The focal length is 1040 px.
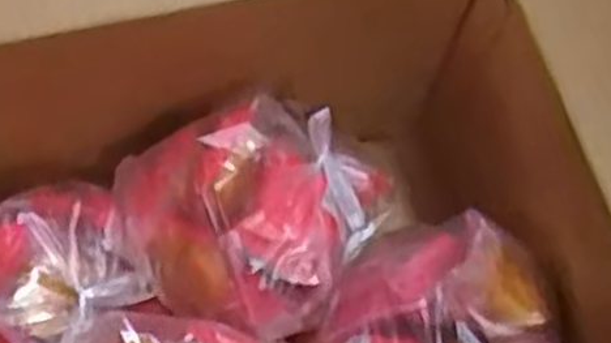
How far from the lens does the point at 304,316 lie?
25.73 inches

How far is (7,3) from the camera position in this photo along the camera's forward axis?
591 mm

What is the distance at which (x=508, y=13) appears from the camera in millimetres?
634

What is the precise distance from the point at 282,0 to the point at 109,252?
0.196 m

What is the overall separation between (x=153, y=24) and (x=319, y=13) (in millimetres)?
101

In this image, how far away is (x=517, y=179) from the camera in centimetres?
67.7

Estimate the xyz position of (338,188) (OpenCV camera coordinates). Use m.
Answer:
(0.021, 0.011, 0.654)

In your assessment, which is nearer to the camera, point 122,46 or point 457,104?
point 122,46

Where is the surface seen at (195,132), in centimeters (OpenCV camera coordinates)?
(-6.9, -2.4, 65.2)

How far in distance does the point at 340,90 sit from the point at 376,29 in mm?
71

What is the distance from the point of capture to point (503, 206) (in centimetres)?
69.9

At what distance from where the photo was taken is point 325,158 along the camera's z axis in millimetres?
662

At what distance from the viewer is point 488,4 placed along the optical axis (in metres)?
0.644

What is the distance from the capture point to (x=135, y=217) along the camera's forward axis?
2.189 ft

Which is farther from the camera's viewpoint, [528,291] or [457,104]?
[457,104]

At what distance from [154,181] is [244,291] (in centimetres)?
9.9

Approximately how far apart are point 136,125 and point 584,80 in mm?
284

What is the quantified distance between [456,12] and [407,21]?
0.099ft

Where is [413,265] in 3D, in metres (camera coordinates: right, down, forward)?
(0.065, 0.057, 0.634)

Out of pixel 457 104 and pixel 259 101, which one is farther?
pixel 457 104

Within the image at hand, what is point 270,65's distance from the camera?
668 mm
